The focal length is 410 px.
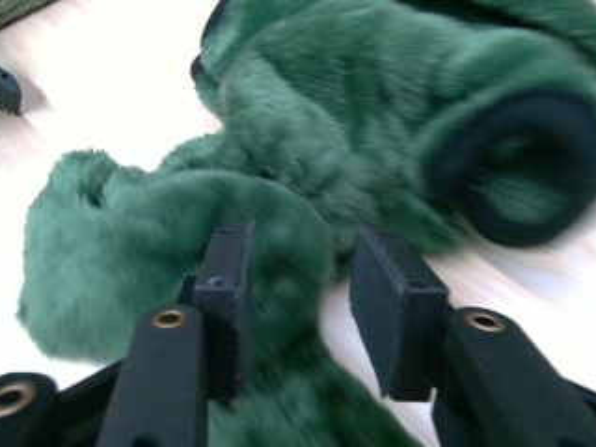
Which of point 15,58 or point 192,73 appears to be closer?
point 192,73

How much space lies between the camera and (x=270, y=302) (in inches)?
4.10

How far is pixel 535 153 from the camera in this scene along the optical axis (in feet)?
0.396

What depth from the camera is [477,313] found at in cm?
7.1

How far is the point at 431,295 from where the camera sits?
73mm

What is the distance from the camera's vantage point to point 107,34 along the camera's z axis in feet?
0.782

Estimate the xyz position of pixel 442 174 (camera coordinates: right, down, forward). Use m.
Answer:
(0.042, -0.015, 0.124)

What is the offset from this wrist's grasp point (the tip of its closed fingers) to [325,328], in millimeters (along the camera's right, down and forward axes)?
(10, 30, 29)

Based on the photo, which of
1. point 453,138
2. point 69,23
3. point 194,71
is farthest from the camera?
point 69,23

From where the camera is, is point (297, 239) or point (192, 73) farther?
point (192, 73)

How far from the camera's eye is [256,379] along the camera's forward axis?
0.326ft

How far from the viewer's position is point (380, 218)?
0.437 feet

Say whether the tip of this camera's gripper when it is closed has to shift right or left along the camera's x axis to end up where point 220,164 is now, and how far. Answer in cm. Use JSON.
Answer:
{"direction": "left", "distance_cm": 2.4}

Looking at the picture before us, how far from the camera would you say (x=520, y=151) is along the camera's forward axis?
0.122 metres

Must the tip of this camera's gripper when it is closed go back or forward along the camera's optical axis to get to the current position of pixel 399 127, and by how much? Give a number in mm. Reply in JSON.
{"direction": "forward", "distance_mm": 22}

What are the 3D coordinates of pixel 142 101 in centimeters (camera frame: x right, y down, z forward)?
(-8.2, -6.4, 20.6)

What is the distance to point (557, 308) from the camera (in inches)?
5.61

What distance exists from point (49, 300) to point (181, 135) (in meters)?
0.115

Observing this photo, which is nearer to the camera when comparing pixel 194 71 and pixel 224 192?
pixel 224 192

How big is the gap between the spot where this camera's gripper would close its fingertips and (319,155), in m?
0.038

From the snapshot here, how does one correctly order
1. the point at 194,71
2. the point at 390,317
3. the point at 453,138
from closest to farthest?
the point at 390,317, the point at 453,138, the point at 194,71

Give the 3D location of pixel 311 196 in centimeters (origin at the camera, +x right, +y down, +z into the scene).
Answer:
(0.4, -0.9, 13.6)

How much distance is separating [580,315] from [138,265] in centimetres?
14.0

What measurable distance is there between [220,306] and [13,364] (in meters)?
0.121

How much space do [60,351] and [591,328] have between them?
0.159m

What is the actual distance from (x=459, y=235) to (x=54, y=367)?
14.8cm

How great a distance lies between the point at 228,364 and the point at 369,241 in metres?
0.041
